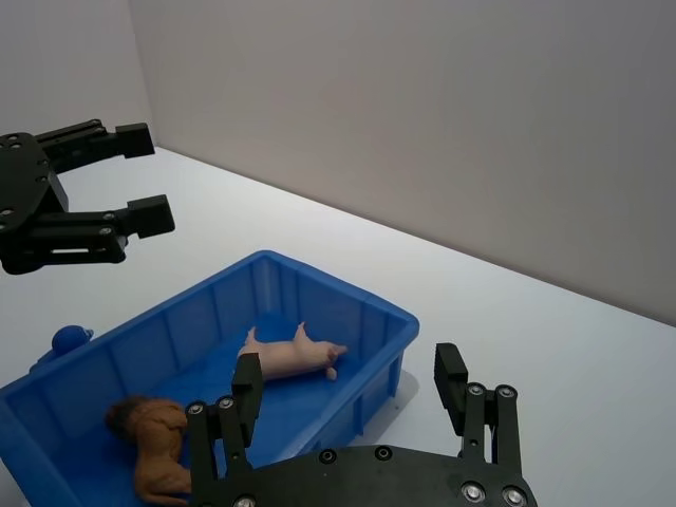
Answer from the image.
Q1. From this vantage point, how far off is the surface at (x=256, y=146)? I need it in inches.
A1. 28.1 in

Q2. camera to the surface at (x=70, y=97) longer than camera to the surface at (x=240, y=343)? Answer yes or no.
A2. yes

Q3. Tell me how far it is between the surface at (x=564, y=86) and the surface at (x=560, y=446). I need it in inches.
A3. 12.9 in

